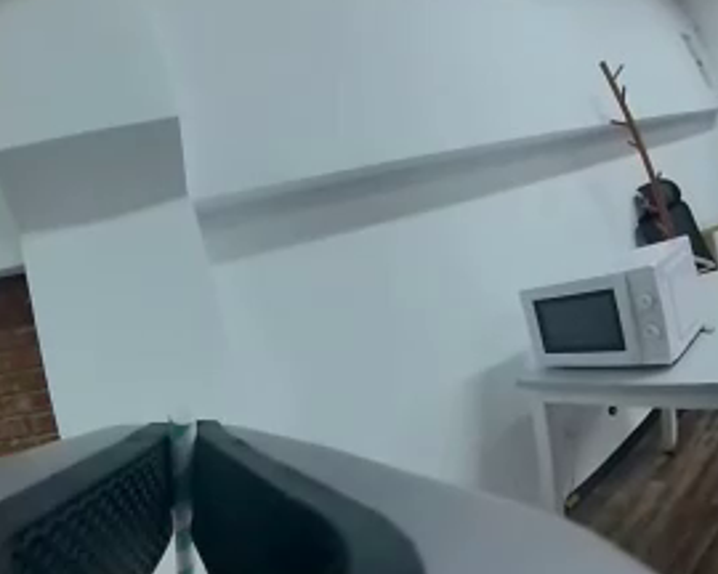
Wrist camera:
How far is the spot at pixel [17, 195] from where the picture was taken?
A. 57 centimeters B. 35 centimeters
A. 57 centimeters
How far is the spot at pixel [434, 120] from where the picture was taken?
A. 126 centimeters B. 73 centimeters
A. 126 centimeters
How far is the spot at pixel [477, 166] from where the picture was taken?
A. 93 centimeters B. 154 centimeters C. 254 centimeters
B. 154 centimeters
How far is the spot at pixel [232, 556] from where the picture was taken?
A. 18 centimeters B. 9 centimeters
B. 9 centimeters
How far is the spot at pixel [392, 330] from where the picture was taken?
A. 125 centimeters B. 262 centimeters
A. 125 centimeters
